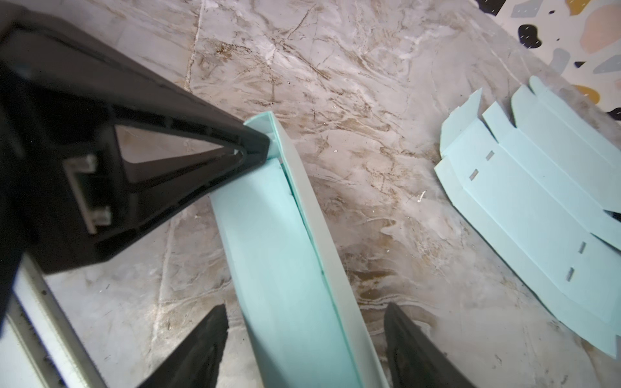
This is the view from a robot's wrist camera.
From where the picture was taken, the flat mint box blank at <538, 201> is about 0.278 m away.
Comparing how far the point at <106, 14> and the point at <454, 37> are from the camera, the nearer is the point at <106, 14>.
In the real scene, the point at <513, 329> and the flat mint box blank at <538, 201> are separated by 0.158 m, point to point.
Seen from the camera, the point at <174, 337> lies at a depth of 0.170 m.
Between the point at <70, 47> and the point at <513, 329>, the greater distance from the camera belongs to the point at <513, 329>.
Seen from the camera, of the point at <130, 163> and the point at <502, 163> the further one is the point at <502, 163>.
